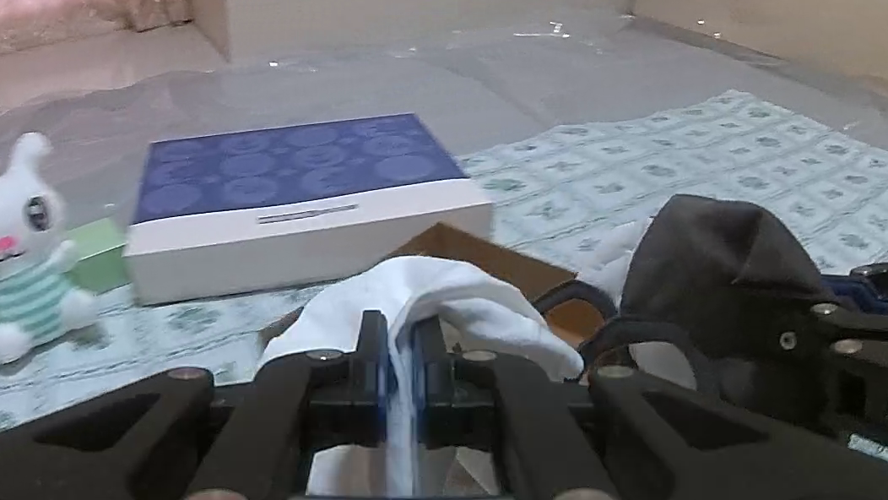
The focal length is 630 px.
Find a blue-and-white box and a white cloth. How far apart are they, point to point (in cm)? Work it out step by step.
Blue-and-white box: at (299, 203), depth ≈ 62.2 cm
White cloth: at (491, 317), depth ≈ 14.4 cm
Offset in the image plane ≈ 12.3 cm
Depth offset = 62.2 - 14.4 = 47.8 cm
Straight-line distance = sqrt(offset in the image plane^2 + depth offset^2) = sqrt(12.3^2 + 47.8^2) = 49.4 cm
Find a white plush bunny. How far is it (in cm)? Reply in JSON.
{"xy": [3, 225], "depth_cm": 45.9}
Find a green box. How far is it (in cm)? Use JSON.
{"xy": [97, 271], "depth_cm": 56.5}
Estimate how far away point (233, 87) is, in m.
1.129
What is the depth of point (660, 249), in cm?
18.8
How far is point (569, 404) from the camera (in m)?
0.086
